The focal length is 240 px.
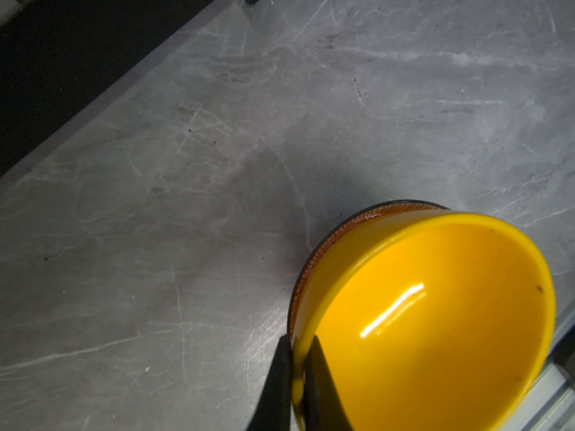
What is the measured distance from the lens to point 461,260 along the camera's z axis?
0.112m

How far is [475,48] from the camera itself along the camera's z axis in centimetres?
16.9

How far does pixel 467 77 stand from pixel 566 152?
10.1 cm

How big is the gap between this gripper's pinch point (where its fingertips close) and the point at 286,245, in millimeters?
79

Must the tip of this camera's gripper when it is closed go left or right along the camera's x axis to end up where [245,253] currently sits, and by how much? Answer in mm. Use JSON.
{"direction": "left", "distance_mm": 34}

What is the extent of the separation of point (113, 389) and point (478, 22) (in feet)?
1.154

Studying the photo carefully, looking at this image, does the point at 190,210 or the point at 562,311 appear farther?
the point at 562,311

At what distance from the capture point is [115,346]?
16.6 centimetres

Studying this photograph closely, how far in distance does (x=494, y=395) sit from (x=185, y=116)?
218 millimetres

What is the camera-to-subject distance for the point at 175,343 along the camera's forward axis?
168mm

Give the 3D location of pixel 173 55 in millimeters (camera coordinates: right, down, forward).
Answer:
(-71, -95, 156)

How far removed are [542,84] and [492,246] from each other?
17.1cm

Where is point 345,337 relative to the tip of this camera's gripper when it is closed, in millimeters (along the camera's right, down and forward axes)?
(26, 14, 36)

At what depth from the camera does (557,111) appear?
175mm

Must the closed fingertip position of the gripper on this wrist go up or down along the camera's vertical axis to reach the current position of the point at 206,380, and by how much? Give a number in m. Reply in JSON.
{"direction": "down", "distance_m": 0.057}

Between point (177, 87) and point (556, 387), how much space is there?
36.5 centimetres

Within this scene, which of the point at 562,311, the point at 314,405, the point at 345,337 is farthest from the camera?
the point at 562,311

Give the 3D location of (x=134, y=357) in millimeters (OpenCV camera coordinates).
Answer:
(-100, 88, 167)

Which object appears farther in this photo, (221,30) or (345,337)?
(221,30)

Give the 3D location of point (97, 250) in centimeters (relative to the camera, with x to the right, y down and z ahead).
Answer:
(-12.0, 2.1, 16.2)

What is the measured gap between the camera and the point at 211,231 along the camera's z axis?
0.165m

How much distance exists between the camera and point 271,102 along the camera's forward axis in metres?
0.162

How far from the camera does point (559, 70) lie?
0.569 ft

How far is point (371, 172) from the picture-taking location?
0.169 m

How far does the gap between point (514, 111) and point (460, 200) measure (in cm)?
7.7

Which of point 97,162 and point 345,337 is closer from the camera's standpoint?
point 345,337

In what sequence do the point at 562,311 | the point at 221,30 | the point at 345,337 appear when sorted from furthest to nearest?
the point at 562,311 > the point at 221,30 > the point at 345,337
